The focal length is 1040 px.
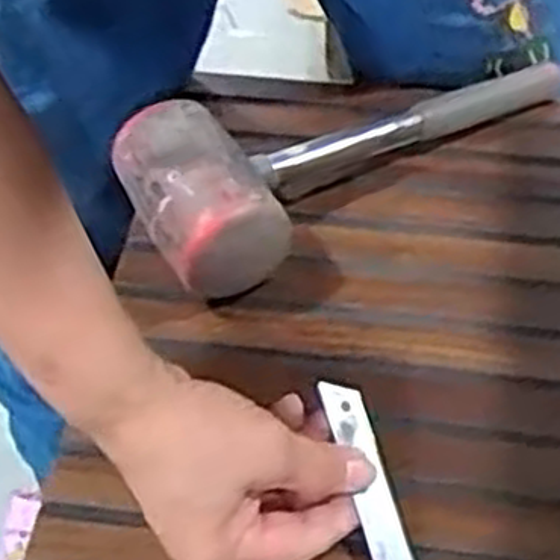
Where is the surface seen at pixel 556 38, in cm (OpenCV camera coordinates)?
(18.4, -16.0, 67.8)

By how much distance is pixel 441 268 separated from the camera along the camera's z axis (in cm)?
58.1

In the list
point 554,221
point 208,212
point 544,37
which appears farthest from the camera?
point 544,37

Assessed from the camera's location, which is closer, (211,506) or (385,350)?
(211,506)

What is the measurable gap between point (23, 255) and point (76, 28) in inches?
7.27

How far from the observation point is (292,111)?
66.3cm

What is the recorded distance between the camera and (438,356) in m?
0.552

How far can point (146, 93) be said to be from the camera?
0.587 meters

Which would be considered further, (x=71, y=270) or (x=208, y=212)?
(x=208, y=212)

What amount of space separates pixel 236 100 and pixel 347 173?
92 millimetres

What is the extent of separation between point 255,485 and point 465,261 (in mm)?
206

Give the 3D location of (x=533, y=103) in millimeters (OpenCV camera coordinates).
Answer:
(164, -114, 664)

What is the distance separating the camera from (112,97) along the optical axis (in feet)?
1.881

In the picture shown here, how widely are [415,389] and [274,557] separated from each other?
12.8cm

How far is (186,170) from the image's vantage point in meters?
0.540

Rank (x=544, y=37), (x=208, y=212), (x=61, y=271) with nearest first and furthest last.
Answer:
(x=61, y=271), (x=208, y=212), (x=544, y=37)

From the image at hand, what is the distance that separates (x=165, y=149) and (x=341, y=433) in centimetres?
17.8

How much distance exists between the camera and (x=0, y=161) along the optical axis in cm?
38.3

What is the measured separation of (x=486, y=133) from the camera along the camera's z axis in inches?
25.64

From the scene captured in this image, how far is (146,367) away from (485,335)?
0.208 metres

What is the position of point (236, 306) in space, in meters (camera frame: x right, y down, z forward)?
(-0.023, 0.014, 0.564)

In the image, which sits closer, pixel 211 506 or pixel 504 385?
pixel 211 506

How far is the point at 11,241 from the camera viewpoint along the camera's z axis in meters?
0.389
